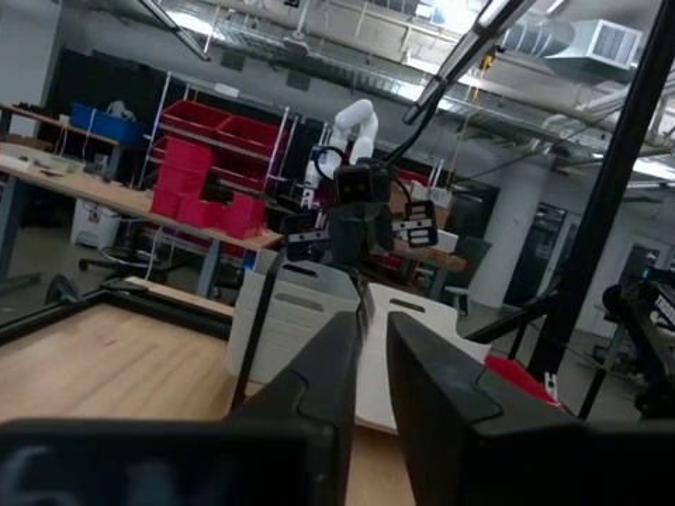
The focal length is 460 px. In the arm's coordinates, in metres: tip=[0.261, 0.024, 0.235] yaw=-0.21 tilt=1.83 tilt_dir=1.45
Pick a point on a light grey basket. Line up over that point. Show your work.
Light grey basket: at (315, 294)
Going straight down, the gripper lands: below the image
Error right in the image ≈ -0.020 m
Error up in the image ≈ 0.404 m
Image right, in the arm's axes = (cos(yaw), sin(yaw)) = (cos(-0.21), sin(-0.21)) = (0.978, -0.208)
Image up, in the arm's axes = (-sin(yaw), cos(yaw)) = (0.208, 0.978)
Move = error right · image right + error up · image up = -0.020 · (0.978, -0.208) + 0.404 · (0.208, 0.978) = (0.064, 0.399) m
New position = tip + move = (0.261, 0.024) + (0.064, 0.399) = (0.325, 0.423) m
Length of the move = √(0.064² + 0.399²) = 0.404 m
Lined up before moving (within 0.02 m)? 0.404 ≥ 0.02, so no
